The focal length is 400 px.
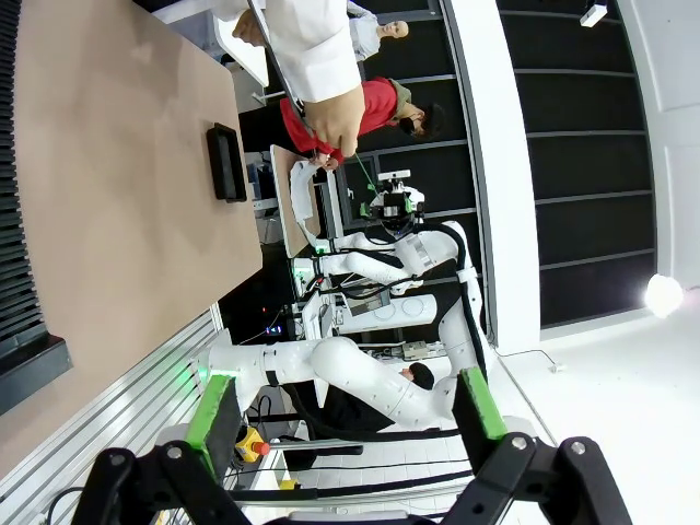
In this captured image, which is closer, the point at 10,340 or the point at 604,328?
the point at 10,340

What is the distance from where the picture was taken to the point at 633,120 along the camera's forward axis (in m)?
4.167

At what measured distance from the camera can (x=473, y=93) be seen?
4199 millimetres

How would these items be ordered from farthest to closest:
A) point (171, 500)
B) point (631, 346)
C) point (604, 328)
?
point (604, 328), point (631, 346), point (171, 500)

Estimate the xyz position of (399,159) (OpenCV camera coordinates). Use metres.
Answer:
(0.606, -1.322, 4.643)

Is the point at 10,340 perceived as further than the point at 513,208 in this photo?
No

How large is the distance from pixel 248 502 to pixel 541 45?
542.5 cm

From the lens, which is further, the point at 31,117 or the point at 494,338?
the point at 494,338

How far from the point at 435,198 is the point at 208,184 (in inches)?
164.87

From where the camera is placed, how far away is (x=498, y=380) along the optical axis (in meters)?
4.190

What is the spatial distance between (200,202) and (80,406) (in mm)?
510

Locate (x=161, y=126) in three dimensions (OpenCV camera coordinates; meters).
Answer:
(-0.337, -0.255, 0.624)

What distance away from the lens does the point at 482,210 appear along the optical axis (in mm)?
4587

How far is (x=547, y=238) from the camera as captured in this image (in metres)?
4.611

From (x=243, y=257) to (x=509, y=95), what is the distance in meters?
4.373

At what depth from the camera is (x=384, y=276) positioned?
206.8 cm

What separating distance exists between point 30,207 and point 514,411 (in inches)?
160.69

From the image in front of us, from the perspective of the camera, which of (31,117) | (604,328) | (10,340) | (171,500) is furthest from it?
(604,328)

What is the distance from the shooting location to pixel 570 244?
15.113 feet

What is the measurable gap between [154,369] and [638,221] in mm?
5841

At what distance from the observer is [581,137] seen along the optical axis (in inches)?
169.16

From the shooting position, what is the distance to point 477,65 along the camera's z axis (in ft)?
13.536

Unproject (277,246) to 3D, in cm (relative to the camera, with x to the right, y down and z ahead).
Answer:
(-43.1, -13.0, 233.5)
